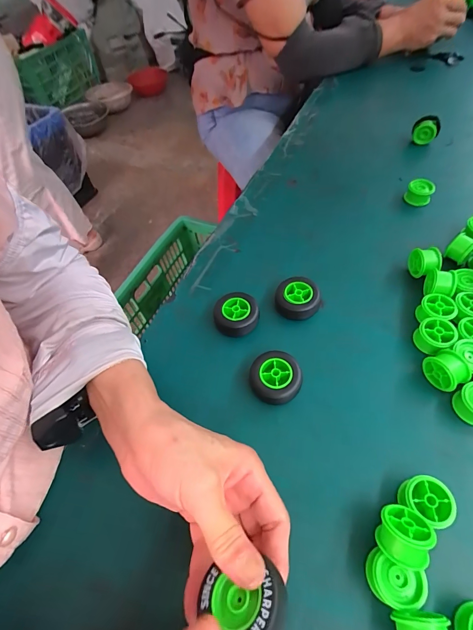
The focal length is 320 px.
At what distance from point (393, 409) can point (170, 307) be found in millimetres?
261

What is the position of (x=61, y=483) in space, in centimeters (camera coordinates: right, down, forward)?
(-15.3, 14.6, 27.6)

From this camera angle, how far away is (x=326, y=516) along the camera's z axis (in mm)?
250

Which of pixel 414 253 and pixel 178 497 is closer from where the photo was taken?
pixel 178 497

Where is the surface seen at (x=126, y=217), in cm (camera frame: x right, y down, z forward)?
(-63.2, -55.7, 182.0)

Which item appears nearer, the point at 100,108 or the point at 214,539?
the point at 214,539

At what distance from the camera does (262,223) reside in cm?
47.3

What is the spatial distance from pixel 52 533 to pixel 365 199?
1.809 ft

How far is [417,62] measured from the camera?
29.46 inches

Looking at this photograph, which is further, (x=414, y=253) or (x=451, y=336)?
(x=414, y=253)

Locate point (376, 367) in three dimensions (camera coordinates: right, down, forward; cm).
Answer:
(14.7, 5.5, 33.4)

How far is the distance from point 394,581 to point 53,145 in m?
1.83

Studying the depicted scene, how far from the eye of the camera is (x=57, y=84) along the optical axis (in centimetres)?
208.6

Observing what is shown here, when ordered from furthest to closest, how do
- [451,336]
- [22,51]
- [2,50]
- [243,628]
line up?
[22,51] > [2,50] > [451,336] > [243,628]

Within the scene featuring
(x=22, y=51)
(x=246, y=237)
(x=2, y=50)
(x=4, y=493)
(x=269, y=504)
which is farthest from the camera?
(x=22, y=51)

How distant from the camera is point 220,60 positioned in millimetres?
843

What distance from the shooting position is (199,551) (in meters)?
0.22

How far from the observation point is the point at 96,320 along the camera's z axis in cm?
28.1

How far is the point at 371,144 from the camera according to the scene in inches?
23.67

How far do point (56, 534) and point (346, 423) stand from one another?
262 mm

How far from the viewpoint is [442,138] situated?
53.7cm

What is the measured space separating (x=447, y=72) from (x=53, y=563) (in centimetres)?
106.4

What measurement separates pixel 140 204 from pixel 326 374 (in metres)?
1.77
